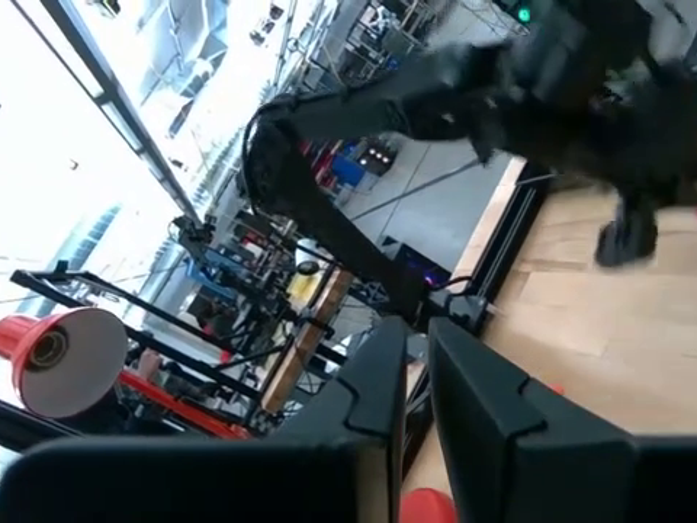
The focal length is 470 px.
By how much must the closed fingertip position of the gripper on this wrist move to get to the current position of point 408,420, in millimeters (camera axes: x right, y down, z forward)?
(73, 216, 582)

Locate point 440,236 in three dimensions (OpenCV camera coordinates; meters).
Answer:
(0.675, -0.185, 3.391)

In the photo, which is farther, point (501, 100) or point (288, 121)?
point (288, 121)

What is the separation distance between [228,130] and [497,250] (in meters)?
4.638

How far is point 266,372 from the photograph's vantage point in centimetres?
217.4

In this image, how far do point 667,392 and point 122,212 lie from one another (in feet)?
15.861

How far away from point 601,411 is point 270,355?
1982 millimetres

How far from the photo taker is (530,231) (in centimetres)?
71.0

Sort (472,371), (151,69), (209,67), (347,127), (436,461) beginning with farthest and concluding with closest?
(209,67)
(151,69)
(436,461)
(347,127)
(472,371)

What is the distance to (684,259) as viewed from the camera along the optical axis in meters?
0.422

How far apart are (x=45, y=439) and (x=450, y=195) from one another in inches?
133.50

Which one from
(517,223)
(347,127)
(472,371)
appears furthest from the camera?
(517,223)

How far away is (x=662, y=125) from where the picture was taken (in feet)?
1.062

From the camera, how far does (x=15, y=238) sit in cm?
388.4

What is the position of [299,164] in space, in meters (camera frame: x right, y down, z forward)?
(-0.054, -0.109, 0.536)

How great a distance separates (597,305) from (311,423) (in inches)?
20.37

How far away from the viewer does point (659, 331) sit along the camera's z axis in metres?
0.406

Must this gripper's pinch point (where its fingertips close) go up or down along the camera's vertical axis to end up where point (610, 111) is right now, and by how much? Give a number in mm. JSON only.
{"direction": "up", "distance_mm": 132}

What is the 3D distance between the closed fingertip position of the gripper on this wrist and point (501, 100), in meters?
0.293

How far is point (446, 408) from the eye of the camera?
9.2cm

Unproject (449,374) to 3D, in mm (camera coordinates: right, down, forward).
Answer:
(19, 21, 88)

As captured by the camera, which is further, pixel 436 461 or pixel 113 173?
pixel 113 173

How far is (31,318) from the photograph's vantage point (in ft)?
1.856

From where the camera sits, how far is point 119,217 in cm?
453.2

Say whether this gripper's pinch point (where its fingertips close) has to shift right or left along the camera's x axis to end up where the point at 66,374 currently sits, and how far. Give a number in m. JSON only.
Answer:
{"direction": "left", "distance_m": 0.333}

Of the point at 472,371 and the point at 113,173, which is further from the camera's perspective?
the point at 113,173
